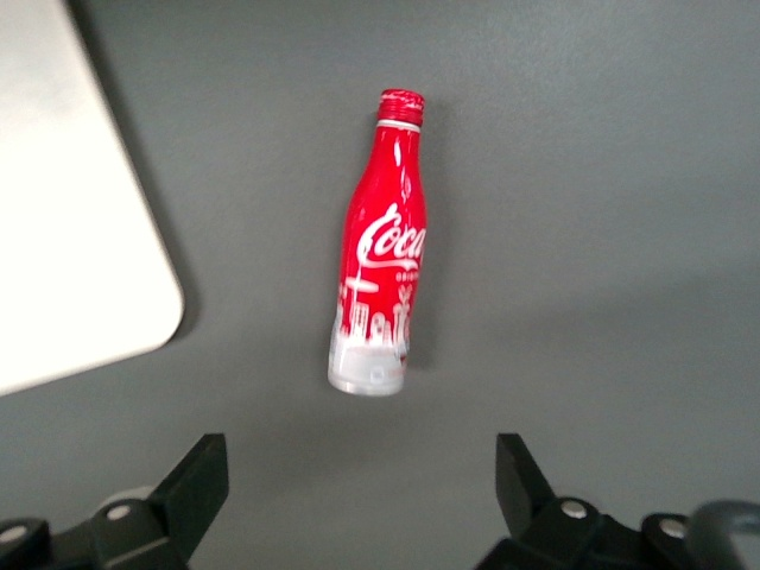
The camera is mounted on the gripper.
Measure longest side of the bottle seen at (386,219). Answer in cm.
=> Maybe 18.5 cm.
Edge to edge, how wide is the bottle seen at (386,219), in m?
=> Just about 0.049 m.
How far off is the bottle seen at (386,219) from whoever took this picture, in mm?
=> Maybe 265 mm.
